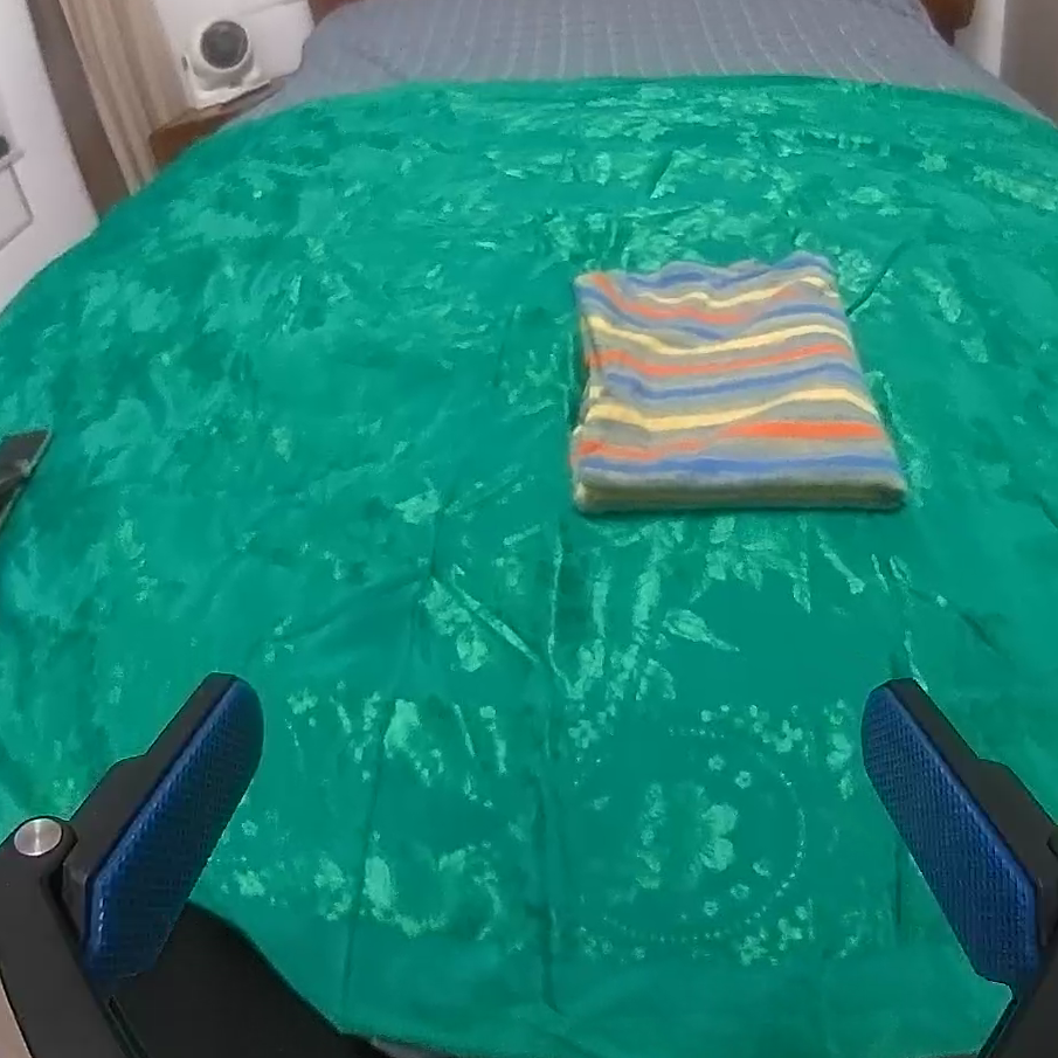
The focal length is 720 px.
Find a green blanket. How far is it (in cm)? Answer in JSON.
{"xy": [564, 804], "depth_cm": 27.0}
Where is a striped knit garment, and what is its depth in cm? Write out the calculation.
Location: (726, 388)
Endpoints: (587, 384), (863, 379)
Span in the image = sqrt((863 - 587)^2 + (384 - 379)^2) = 276 px
Real span: about 16.3 cm
Depth = focal length * real span / span in the image = 720 * 16.3 / 276 = 42.5 cm
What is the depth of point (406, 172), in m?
0.79
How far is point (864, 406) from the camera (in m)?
0.38
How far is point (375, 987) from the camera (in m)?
0.22
